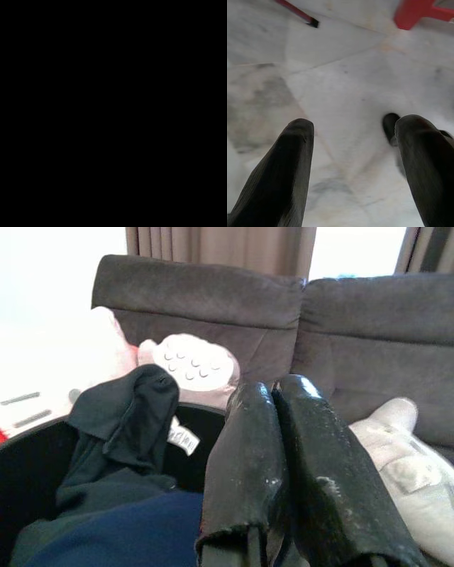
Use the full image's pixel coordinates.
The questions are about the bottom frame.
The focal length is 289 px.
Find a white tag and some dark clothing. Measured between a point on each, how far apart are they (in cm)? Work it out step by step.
White tag: pixel (183, 438), depth ≈ 42.1 cm
Dark clothing: pixel (122, 433), depth ≈ 38.9 cm
Difference across the image ≈ 8.0 cm
Depth difference = 42.1 − 38.9 = 3.2 cm
Distance = √(difference across the image² + depth difference²) = √(8.0² + 3.2²) = 8.6 cm
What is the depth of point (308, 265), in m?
0.98
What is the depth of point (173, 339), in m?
0.79
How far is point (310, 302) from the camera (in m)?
0.92
